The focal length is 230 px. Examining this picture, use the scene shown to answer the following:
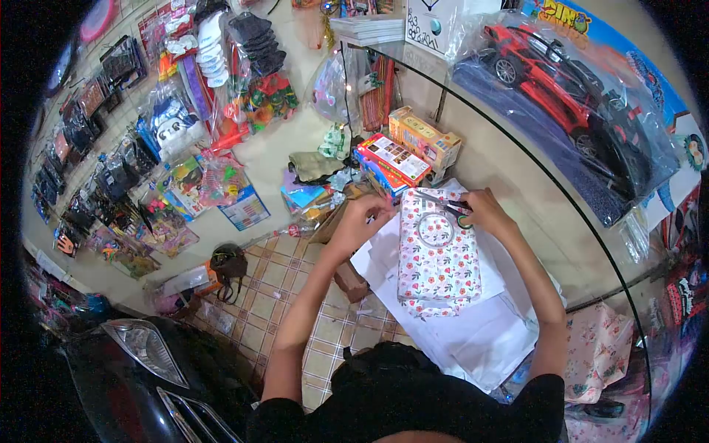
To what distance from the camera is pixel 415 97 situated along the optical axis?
1.974 ft

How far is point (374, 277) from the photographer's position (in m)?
0.562

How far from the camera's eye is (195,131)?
0.602 m

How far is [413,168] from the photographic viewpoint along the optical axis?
55.0 centimetres

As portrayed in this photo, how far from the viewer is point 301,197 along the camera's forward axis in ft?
3.612

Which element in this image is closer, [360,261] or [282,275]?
[360,261]

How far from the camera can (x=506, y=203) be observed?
50.1 centimetres

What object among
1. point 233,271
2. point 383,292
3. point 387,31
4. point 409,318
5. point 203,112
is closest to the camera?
point 387,31

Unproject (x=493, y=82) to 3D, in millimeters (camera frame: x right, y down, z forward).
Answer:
(132, -146, 182)

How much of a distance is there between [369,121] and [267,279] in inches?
52.44

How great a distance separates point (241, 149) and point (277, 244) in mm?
829

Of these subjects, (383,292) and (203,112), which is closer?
(383,292)

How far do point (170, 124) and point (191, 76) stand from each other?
0.188 meters

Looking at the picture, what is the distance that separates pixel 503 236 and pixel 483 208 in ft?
0.210

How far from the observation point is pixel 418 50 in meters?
0.290

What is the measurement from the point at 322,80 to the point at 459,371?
3.207 ft

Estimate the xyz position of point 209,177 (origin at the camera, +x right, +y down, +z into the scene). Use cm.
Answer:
(-78.5, -20.4, 89.9)

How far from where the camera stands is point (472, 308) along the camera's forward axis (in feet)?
1.533

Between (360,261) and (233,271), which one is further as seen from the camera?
(233,271)

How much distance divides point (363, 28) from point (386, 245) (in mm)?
477

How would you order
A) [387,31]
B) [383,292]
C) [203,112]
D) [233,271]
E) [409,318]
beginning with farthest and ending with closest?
[233,271] → [203,112] → [383,292] → [409,318] → [387,31]

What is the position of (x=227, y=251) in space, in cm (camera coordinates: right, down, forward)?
(-105.4, 23.8, 143.1)

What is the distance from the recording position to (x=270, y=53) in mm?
569
